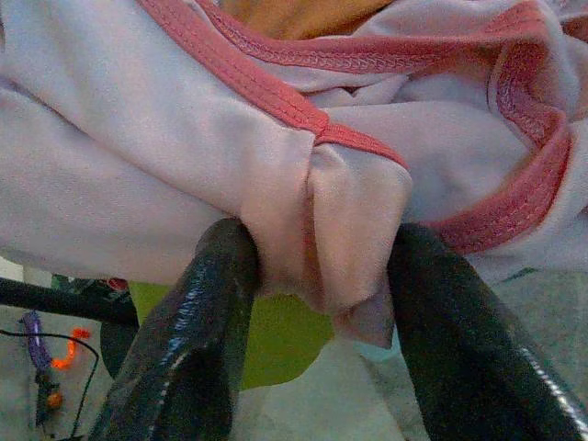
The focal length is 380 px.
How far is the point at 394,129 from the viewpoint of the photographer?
0.317 feet

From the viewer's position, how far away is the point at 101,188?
10.3 centimetres

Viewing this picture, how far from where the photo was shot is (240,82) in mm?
98

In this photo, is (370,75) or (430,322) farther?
(370,75)

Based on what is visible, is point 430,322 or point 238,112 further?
point 238,112

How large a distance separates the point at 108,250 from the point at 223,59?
0.067 m

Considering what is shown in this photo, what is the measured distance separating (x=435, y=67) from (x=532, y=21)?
24 mm

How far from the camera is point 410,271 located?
0.075 meters

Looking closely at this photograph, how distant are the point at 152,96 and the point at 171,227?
1.43 inches

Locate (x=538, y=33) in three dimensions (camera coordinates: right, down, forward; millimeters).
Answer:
(60, -46, 90)

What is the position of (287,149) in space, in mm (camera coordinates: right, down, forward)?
(-2, -18, 89)

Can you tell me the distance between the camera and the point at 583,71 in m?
0.099

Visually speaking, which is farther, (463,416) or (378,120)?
(378,120)

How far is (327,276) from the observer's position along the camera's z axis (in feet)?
0.279

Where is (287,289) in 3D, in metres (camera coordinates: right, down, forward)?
(-0.002, 0.018, 0.097)

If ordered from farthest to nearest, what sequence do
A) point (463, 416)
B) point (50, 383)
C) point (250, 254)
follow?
1. point (50, 383)
2. point (250, 254)
3. point (463, 416)

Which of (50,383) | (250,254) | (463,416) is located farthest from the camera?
(50,383)

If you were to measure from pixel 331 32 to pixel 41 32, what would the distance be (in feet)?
0.272

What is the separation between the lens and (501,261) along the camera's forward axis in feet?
0.317

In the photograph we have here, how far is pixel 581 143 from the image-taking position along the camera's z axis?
0.091 metres

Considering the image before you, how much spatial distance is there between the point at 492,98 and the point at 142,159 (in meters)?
0.098

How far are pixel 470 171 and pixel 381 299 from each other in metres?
0.043

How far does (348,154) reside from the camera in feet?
0.287
